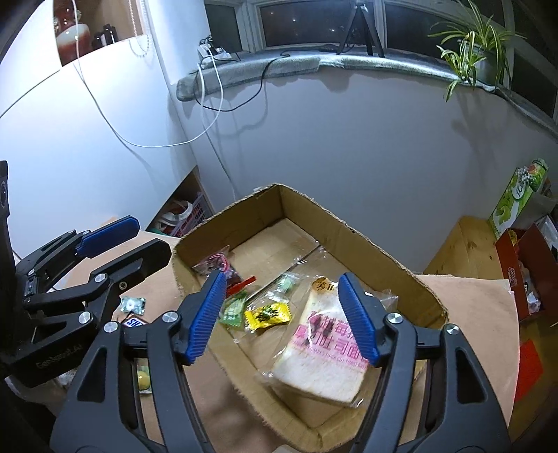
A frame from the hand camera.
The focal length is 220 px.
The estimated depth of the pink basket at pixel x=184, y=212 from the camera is 727 mm.
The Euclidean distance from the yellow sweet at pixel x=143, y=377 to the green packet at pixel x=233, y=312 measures 153 mm.
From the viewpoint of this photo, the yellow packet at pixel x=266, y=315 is 211 mm away.
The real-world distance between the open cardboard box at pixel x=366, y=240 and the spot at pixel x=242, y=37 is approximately 1262 mm.
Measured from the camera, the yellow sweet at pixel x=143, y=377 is 163 mm away.
